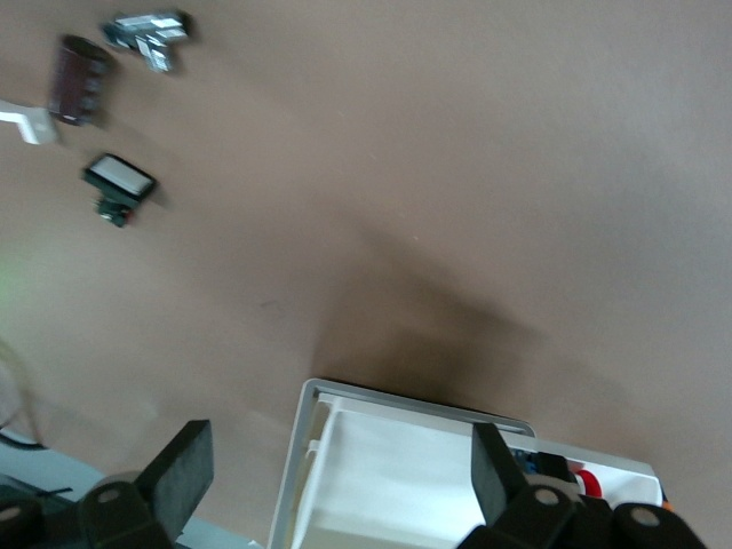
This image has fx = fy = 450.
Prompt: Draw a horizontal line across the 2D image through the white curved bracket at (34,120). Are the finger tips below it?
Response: Yes.

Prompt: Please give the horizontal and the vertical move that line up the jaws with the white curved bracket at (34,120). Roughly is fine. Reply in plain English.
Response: The offset is 27 cm to the left and 18 cm up.

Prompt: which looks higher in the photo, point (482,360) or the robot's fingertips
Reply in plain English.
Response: In the photo, point (482,360) appears higher than the robot's fingertips.

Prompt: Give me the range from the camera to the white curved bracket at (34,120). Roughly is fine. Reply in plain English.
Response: Its depth is about 36 cm.

